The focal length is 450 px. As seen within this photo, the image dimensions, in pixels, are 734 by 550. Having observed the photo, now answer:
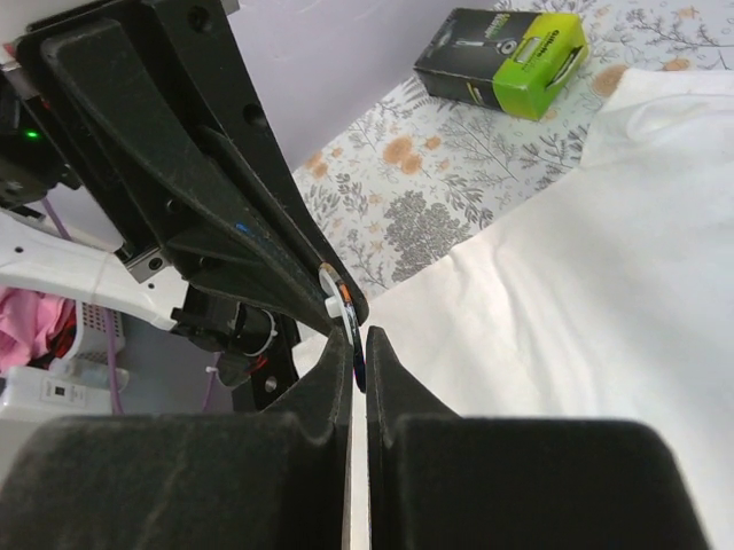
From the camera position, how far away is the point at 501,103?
517mm

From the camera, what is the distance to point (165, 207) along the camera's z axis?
0.170 metres

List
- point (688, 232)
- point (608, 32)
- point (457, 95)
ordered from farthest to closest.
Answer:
1. point (457, 95)
2. point (608, 32)
3. point (688, 232)

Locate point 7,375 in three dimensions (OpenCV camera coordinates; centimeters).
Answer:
(-54.7, 14.5, 67.7)

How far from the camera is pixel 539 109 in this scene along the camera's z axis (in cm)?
49.2

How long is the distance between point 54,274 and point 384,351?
44.4 centimetres

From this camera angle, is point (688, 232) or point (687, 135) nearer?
point (688, 232)

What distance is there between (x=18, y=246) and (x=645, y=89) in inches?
24.68

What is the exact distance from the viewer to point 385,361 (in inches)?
4.28

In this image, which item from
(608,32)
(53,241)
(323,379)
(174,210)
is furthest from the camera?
(608,32)

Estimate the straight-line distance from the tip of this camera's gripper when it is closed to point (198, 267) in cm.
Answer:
8.6

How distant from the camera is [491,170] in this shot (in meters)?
0.515

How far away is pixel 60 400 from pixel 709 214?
34.92 inches

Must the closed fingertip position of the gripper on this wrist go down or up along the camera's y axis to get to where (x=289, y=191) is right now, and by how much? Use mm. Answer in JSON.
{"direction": "up", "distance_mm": 50}

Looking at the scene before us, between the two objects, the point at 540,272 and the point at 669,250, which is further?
the point at 540,272

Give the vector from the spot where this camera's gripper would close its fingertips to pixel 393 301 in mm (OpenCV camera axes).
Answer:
(32, 6, 368)

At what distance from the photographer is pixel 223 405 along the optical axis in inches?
24.54

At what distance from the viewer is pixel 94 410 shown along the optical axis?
75.4 centimetres

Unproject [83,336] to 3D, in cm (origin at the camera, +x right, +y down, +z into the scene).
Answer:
(-47.3, 9.4, 74.3)

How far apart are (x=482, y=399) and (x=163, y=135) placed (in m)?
0.359

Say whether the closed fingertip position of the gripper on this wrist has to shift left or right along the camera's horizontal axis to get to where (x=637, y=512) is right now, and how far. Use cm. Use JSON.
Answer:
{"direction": "right", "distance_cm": 2.0}

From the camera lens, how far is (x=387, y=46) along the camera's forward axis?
0.686 metres

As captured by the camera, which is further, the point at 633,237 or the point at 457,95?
the point at 457,95

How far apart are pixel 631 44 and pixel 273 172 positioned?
1.624 feet

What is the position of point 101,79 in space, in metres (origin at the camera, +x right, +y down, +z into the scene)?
(-0.078, -0.059, 0.131)

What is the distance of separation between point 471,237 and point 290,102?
40.3 cm

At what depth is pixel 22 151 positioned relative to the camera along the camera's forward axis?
0.226 metres
